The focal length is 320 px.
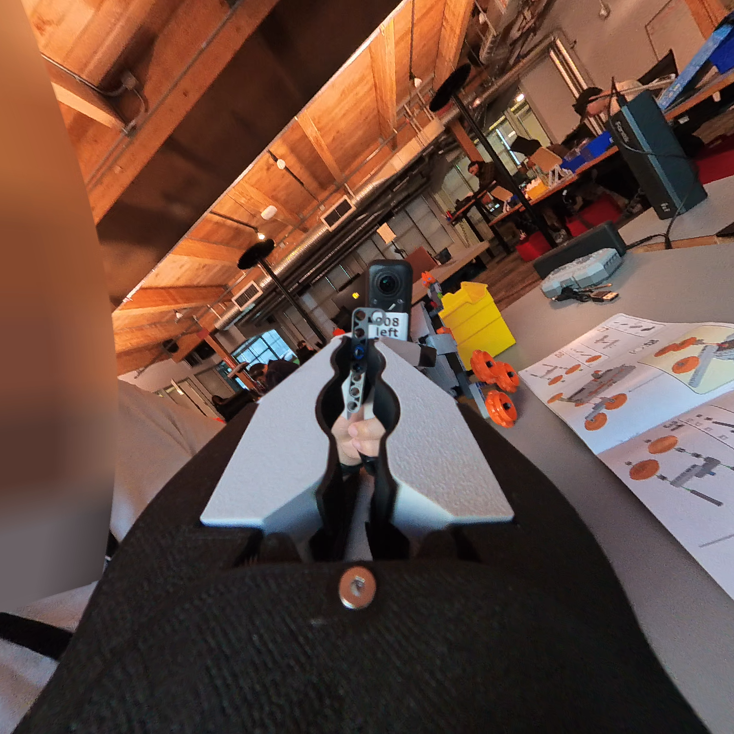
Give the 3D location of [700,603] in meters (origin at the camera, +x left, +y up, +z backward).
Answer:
(-0.140, -0.099, -0.134)

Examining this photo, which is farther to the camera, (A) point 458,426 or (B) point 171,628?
(A) point 458,426

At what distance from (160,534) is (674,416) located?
0.943ft

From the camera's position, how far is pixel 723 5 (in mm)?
2050

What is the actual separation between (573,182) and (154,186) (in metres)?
3.561

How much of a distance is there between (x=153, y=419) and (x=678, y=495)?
1.458 feet

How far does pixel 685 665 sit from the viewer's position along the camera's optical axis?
0.123 m

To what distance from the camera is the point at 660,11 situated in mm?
4061

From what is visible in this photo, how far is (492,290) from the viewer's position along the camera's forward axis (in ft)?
14.197

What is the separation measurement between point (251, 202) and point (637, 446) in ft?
17.747

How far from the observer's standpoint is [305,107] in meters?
2.456

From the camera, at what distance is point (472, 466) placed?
2.96 inches

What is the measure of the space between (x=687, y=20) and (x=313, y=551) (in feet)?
22.537

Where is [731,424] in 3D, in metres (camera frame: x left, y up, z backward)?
(-0.203, -0.032, -0.180)

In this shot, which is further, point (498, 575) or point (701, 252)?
point (701, 252)

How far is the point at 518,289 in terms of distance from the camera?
139.90 inches

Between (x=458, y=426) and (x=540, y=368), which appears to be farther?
(x=540, y=368)

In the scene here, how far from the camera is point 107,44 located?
2.221m

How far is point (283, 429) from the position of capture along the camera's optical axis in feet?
0.280

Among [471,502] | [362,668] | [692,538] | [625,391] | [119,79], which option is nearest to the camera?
[362,668]

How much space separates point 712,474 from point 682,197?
0.519 meters

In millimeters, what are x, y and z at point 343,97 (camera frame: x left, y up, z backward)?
(344, 3870, -4548)

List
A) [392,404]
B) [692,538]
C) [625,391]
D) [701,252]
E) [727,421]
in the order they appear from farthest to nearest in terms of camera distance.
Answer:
[701,252] → [625,391] → [727,421] → [692,538] → [392,404]
